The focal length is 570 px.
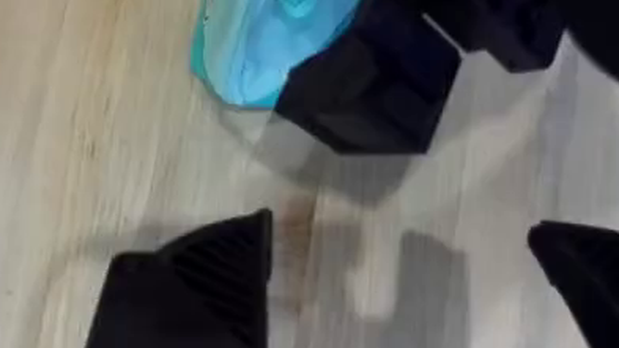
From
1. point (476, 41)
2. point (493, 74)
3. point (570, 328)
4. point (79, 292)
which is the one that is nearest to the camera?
point (476, 41)

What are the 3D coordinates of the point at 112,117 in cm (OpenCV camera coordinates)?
(-12.6, -3.6, 36.3)

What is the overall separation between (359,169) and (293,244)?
6.5cm

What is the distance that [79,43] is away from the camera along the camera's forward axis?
372mm

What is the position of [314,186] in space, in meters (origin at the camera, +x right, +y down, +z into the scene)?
(0.003, 0.008, 0.366)

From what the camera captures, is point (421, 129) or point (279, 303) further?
point (279, 303)

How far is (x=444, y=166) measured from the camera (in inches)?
14.83

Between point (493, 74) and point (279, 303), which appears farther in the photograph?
point (493, 74)

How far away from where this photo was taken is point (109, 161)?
357 mm

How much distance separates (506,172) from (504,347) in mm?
110

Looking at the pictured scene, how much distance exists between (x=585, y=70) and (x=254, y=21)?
0.235 meters

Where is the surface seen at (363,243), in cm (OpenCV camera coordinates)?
(3.3, 4.4, 36.1)

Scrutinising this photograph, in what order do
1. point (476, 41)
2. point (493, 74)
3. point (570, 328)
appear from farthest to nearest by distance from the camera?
1. point (493, 74)
2. point (570, 328)
3. point (476, 41)

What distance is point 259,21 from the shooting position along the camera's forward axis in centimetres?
30.5

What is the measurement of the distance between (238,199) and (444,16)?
0.195 metres

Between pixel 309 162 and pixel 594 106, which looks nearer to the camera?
pixel 309 162

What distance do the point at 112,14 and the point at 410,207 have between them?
232 millimetres

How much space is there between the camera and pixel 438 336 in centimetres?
35.4

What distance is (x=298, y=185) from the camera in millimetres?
365

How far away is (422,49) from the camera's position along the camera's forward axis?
20.7 centimetres

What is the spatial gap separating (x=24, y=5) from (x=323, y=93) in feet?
0.865

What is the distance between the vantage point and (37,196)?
1.144 feet

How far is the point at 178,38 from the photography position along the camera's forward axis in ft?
1.241
